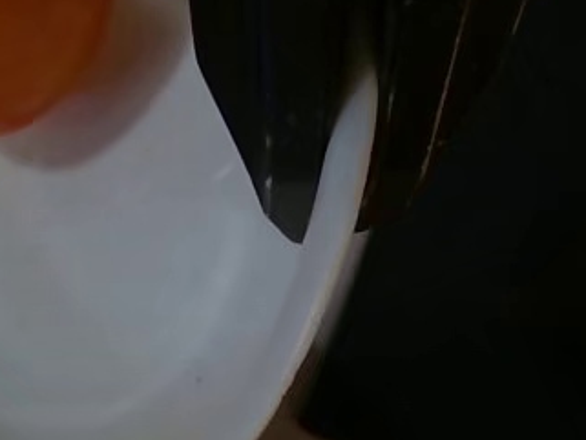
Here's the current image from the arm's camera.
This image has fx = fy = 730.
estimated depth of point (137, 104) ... 13.9 centimeters.
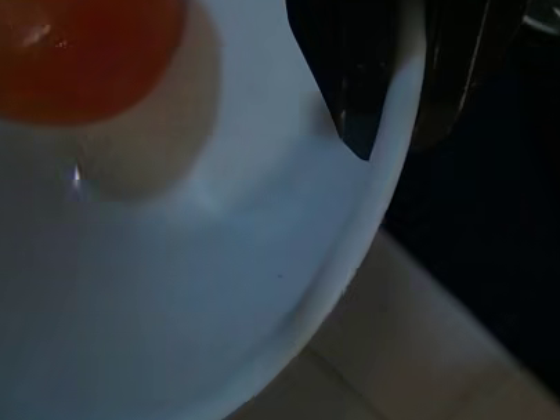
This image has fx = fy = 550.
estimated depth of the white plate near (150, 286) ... 14.0 centimeters.
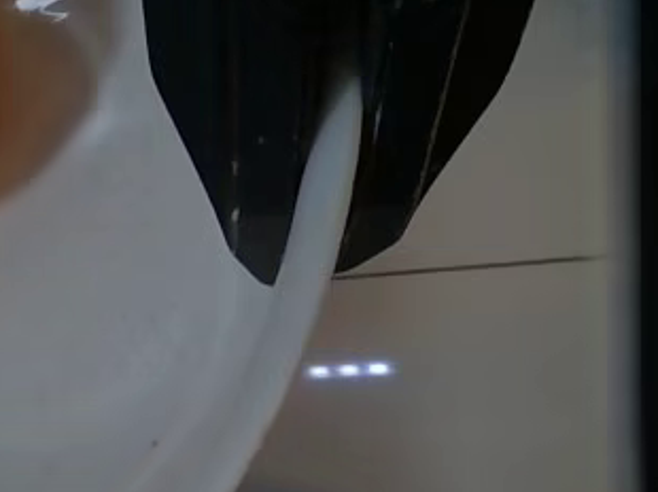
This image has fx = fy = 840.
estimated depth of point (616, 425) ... 63.4 centimeters.
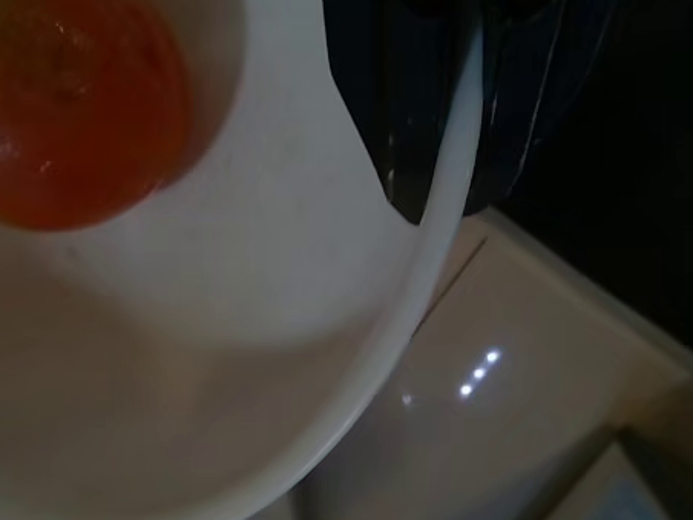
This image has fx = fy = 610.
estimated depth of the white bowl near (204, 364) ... 14.2 centimeters.
